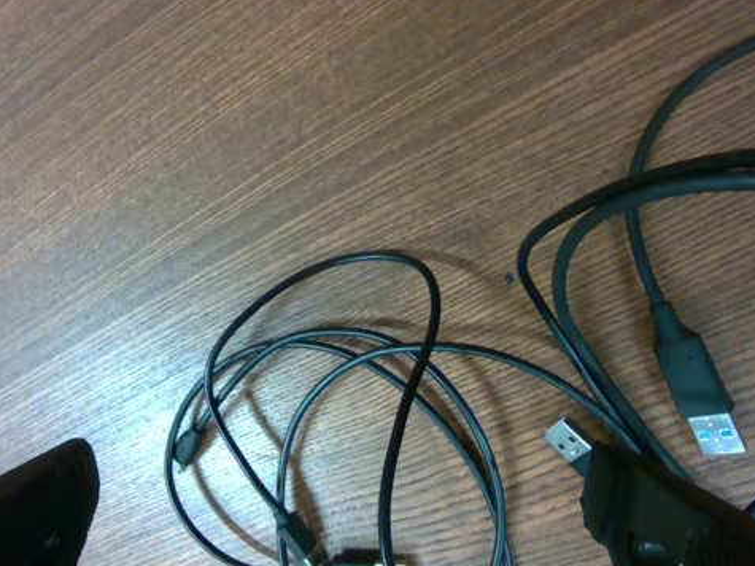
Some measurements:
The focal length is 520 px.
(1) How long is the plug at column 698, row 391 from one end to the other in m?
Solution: 0.050
